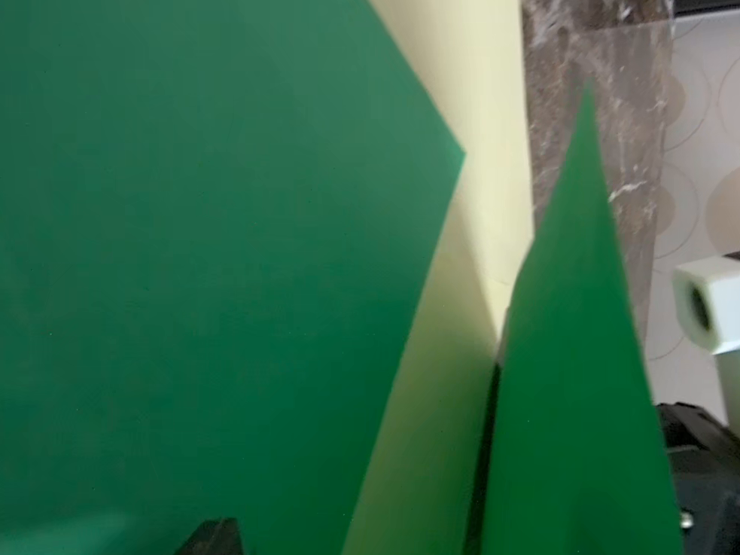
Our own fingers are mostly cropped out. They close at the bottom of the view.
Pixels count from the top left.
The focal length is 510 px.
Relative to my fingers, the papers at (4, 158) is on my left.
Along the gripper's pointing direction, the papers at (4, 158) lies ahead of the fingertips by 0.6 cm.
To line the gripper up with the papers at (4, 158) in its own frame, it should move 5.6 cm to the left and 6.8 cm up.
